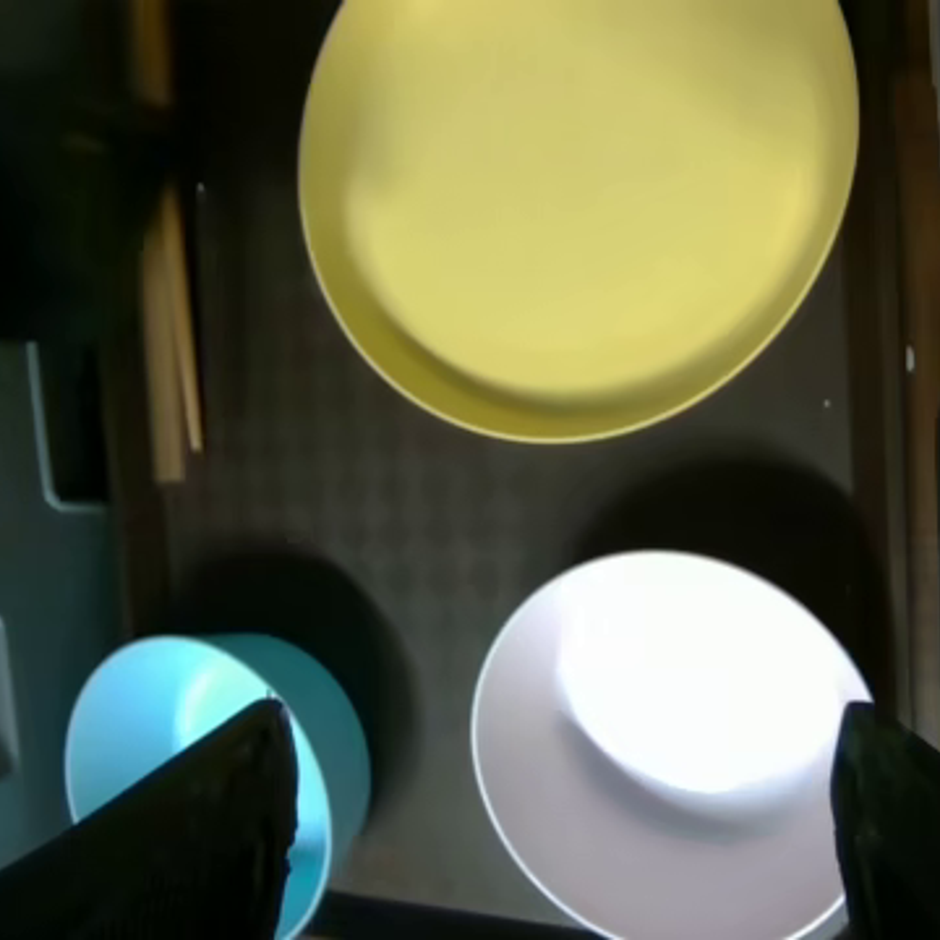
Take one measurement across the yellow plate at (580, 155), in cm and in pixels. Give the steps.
True size ≈ 18.0 cm
Opposite edges: (304, 220), (839, 220)
Apparent size = 839 - 304 = 535 px
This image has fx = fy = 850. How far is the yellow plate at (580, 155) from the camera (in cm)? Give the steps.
Depth = focal length * true size / apparent size = 850 * 18.0 / 535 = 28.6 cm
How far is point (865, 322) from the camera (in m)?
0.257
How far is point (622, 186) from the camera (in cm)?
27.7
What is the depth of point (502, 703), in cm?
26.8
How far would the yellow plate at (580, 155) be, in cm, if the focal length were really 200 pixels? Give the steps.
Depth = focal length * true size / apparent size = 200 * 18.0 / 535 = 6.7 cm
